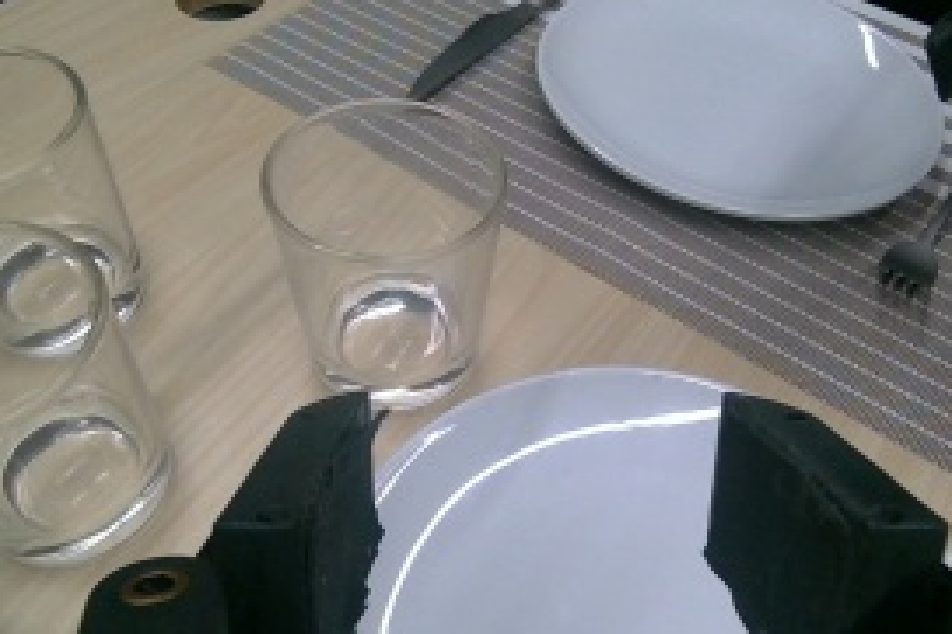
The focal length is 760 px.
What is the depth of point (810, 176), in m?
0.358
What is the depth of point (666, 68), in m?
0.400
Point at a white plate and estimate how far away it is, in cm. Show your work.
Location: (747, 99)
Edge pixels: (554, 108), (939, 108)
Span in pixels = 939 - 554 = 385 px
Physical span ~ 19.4 cm
Distance from the camera = focal length * physical span / span in pixels = 760 * 19.4 / 385 = 38.3 cm
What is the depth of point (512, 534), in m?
0.251
